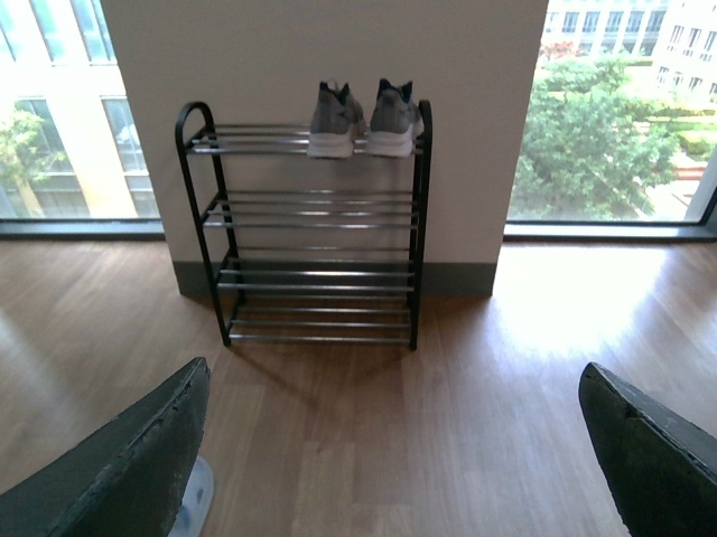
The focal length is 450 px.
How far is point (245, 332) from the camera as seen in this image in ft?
3.497

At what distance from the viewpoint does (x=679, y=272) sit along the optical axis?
129.8 centimetres

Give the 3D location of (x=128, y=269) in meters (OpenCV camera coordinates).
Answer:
(-0.679, -0.014, 1.307)

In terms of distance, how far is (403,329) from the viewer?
1.068 m

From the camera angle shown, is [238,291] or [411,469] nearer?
[411,469]

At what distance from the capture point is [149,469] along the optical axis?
0.075m

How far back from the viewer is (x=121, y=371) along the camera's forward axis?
950 millimetres

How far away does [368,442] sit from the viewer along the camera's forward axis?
0.806 meters

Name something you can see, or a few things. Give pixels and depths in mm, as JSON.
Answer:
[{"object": "shoe rack", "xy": [417, 247], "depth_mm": 900}]

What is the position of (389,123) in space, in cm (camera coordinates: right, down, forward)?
(4.9, -24.1, 71.4)

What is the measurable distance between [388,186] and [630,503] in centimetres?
98.7

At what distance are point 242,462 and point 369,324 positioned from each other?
41.7cm

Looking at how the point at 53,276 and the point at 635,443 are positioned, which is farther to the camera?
the point at 53,276

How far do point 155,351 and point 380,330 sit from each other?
0.518 m

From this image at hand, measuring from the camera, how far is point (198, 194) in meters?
1.078

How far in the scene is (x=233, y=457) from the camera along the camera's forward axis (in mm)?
785

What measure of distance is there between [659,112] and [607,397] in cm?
154.7

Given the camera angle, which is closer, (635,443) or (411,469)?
(635,443)
